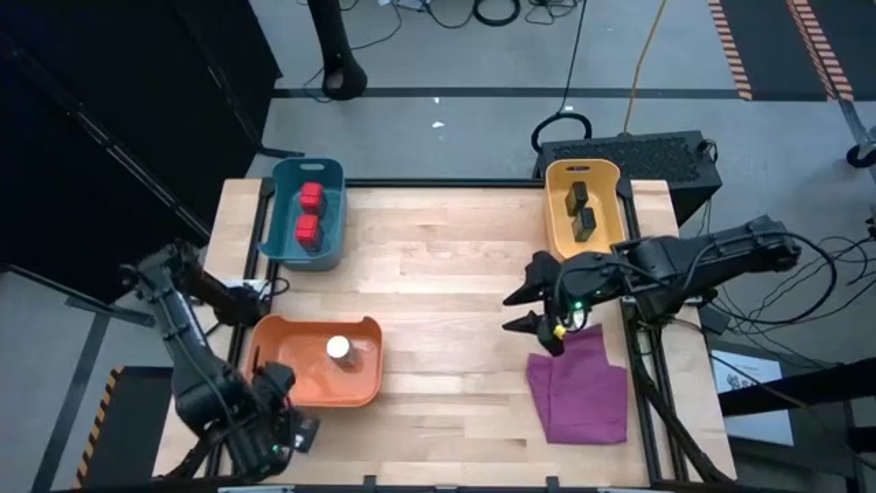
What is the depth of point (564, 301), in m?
0.677
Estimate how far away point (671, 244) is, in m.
0.622
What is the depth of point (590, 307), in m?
0.682
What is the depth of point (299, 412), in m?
0.687
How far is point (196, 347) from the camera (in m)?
0.562
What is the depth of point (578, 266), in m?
0.598
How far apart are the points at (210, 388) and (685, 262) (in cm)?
64.9
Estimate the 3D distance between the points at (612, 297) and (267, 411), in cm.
54.2
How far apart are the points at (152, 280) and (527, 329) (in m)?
0.560
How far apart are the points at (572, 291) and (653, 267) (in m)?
0.117
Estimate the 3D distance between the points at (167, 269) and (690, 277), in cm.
88.7
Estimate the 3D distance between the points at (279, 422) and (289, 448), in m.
0.043
